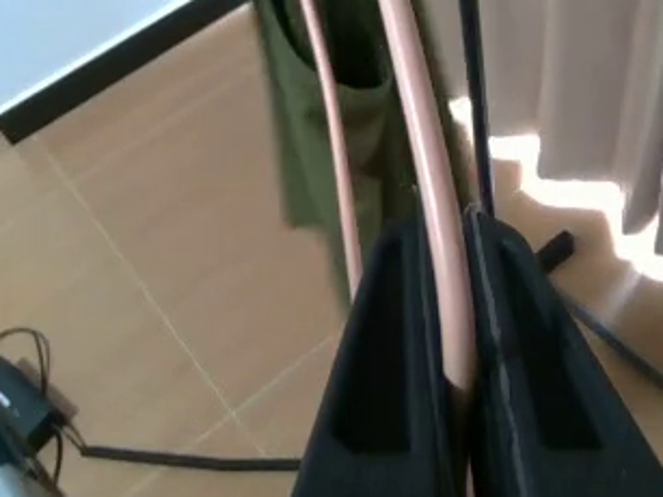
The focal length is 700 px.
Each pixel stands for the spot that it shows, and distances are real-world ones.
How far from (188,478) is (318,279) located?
421 millimetres

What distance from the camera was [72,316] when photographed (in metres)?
1.489

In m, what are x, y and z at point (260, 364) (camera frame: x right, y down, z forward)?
(-0.126, 0.210, 1.294)

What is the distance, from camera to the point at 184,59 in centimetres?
183.4

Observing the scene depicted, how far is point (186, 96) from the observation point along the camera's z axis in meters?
1.751

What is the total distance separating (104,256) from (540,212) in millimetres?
915

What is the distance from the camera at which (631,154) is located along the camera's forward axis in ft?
3.637

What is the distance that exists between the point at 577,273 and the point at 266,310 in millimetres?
577

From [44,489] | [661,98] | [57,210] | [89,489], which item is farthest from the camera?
[57,210]

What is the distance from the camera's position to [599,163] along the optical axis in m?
1.170

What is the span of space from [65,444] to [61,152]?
756 millimetres

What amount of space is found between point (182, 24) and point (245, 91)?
34.4cm

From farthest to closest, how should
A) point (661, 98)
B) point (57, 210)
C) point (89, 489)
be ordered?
point (57, 210)
point (89, 489)
point (661, 98)

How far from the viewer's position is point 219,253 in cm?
145.9

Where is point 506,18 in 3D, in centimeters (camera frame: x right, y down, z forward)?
(28.4, -37.1, 111.7)

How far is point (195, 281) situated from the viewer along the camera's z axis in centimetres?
144.0

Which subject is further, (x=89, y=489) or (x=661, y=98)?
(x=89, y=489)

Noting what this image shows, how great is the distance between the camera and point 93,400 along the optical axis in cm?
136.4

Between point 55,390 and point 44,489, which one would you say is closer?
point 44,489

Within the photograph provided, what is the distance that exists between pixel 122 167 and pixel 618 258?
1.119 m

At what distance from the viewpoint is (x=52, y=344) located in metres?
1.467

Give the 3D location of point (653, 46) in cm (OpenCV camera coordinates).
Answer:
(44.1, -27.7, 92.8)
